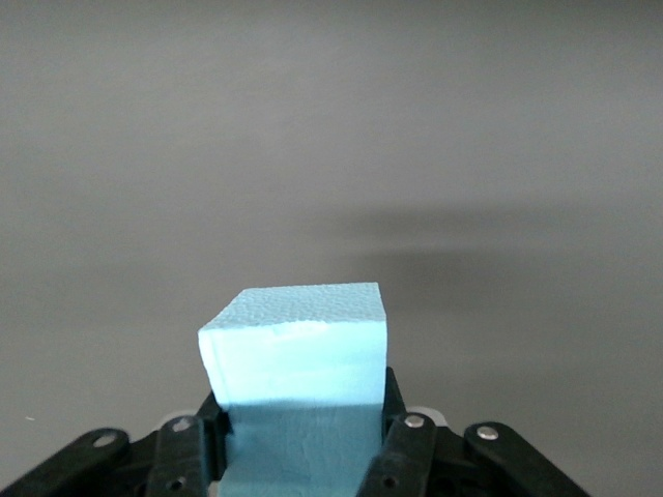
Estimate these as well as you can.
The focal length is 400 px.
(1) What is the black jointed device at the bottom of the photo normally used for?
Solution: Gripping and moving objects
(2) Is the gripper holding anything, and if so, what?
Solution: Yes, it is holding a pale blue block between its fingers.
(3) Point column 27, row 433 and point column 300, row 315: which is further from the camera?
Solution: Point column 27, row 433
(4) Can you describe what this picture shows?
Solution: A black robotic gripper holds a pale blue foam-like block above a plain grey surface, with faint shadows further back.
